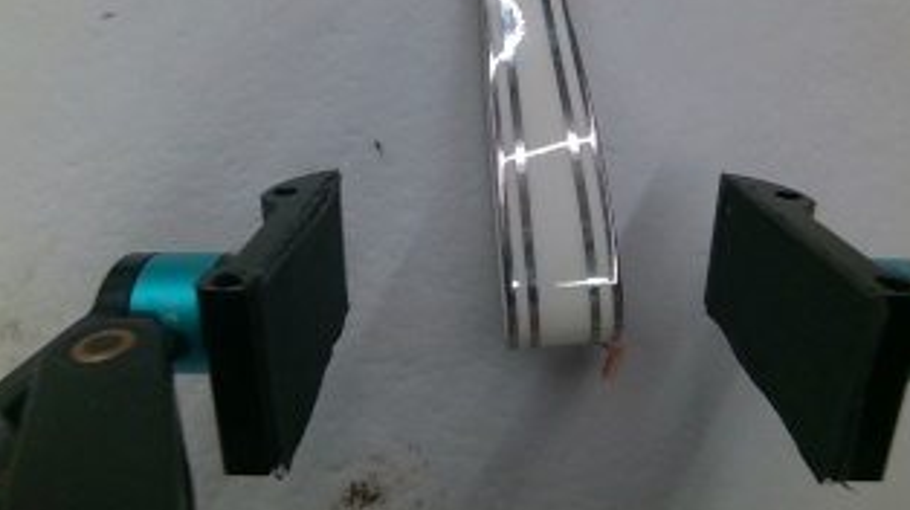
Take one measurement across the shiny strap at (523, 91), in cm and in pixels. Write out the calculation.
Actual size ≈ 1.7 cm
Edge pixels: (489, 95), (587, 86)
Size in the image = √((587 − 489)² + (95 − 86)²) = 98 px
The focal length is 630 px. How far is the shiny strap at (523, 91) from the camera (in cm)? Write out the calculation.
Distance = focal length × actual size ÷ size in the image = 630 × 1.7 ÷ 98 = 10.9 cm
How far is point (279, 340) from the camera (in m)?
0.07
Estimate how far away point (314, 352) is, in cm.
8.1
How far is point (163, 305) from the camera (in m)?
0.07
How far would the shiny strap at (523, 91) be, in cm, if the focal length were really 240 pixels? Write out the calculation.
Distance = focal length × actual size ÷ size in the image = 240 × 1.7 ÷ 98 = 4.2 cm
